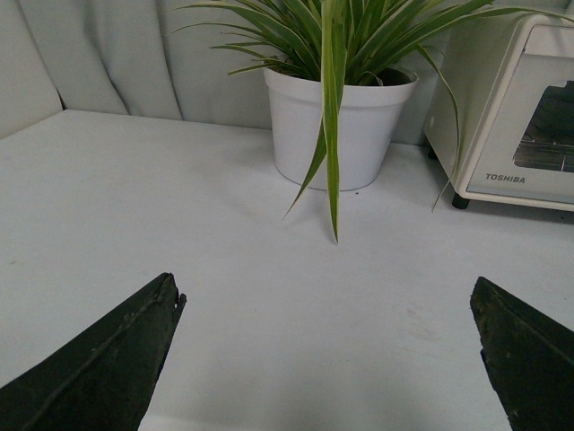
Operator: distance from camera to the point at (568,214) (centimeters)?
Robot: 43.4 cm.
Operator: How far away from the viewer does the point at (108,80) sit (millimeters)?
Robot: 562 mm.
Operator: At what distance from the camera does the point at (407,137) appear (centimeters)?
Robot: 54.9 cm.
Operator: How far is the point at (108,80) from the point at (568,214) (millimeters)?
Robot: 675 mm.
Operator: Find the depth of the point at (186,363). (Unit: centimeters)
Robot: 23.1 cm.
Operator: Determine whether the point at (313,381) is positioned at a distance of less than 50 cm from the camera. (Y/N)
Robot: Y.
